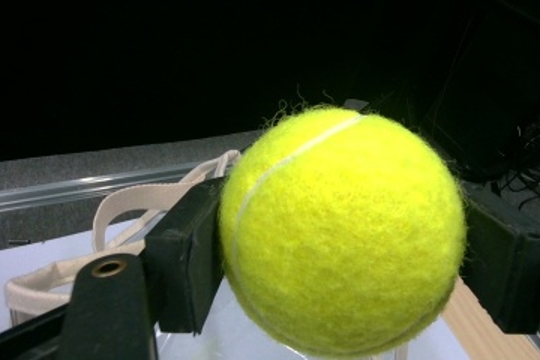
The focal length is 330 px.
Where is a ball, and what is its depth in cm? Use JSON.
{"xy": [342, 228], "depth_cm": 6.6}
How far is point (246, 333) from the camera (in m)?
0.32
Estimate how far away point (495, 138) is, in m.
1.40
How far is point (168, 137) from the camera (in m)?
1.18
